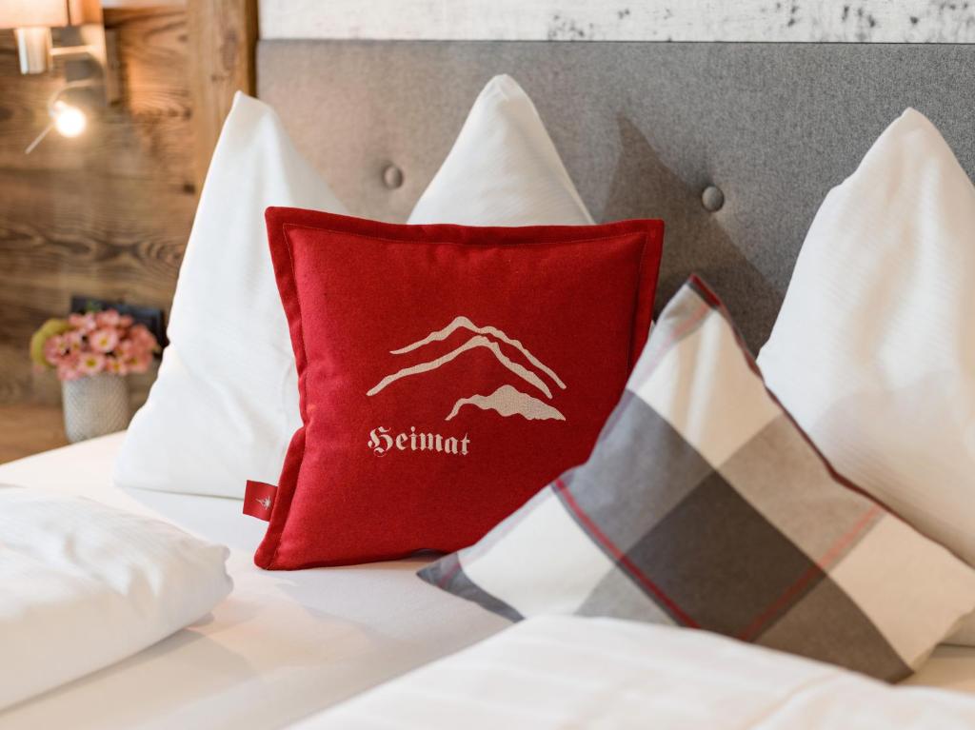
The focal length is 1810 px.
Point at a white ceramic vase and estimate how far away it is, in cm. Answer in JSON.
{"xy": [94, 405], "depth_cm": 286.0}
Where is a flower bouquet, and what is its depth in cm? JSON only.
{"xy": [93, 366], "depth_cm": 281.0}
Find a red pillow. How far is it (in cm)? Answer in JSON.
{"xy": [444, 374], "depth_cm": 202.4}
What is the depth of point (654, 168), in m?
2.378
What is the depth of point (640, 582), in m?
1.775
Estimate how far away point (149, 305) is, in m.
3.028
